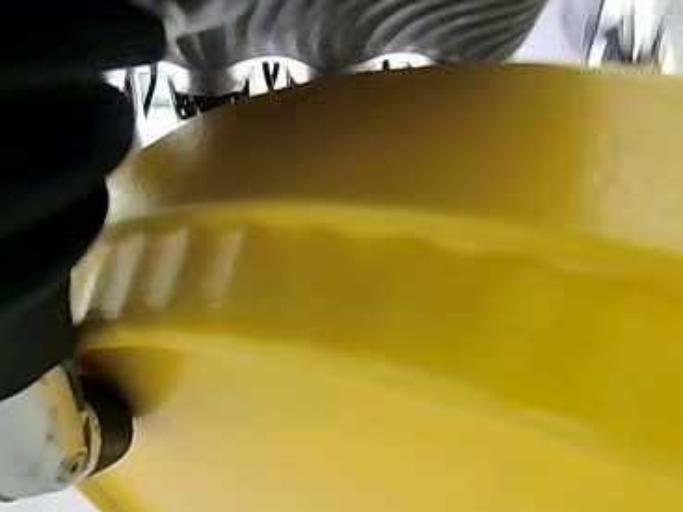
* **the spot at pixel (680, 265) depth value:** 54 mm
* **the spot at pixel (360, 66) depth estimate:** 97 mm
* **the spot at pixel (311, 200) depth value:** 67 mm
* **depth reading for the spot at pixel (229, 498):** 127 mm
